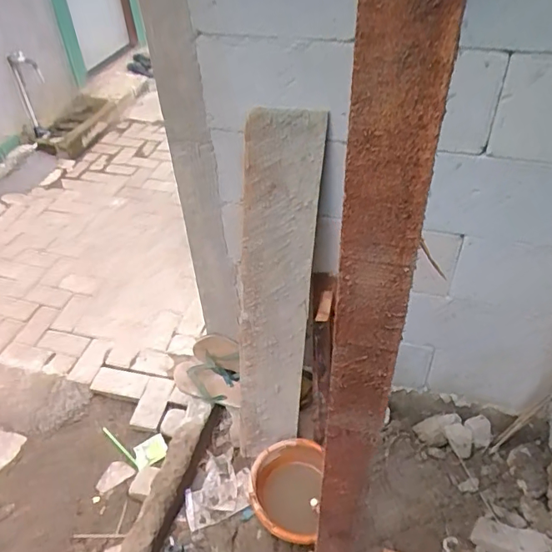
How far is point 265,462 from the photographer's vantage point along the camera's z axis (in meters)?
1.379

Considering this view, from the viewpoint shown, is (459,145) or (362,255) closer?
(362,255)

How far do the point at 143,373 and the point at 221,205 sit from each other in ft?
3.079

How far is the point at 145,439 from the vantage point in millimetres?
1780

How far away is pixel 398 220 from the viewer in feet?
0.715

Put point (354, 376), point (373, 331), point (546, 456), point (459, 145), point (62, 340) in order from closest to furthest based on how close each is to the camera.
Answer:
point (373, 331) < point (354, 376) < point (459, 145) < point (546, 456) < point (62, 340)

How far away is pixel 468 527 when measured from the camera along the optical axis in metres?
1.382

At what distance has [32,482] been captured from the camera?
1697 mm

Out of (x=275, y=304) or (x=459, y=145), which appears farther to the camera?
(x=275, y=304)

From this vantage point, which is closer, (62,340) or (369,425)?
(369,425)

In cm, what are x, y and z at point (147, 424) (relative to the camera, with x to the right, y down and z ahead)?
(-46.2, 53.4, 179.4)

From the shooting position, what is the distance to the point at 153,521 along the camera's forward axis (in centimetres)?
130.4

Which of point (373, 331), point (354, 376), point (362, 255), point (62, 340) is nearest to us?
point (362, 255)

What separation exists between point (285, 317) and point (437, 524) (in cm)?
73.9

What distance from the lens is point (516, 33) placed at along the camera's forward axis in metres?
0.869

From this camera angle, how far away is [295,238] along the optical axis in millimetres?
1160

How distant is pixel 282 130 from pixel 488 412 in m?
1.087

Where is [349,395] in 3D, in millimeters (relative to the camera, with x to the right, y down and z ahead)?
(46, 74, 309)

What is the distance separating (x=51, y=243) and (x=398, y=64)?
2488mm

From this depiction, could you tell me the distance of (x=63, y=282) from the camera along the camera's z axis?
86.37 inches

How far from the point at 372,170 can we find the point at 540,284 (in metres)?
1.186

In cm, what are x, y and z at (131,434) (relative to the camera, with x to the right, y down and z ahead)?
(-52.0, 56.8, 179.8)

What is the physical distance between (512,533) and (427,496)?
0.232 meters
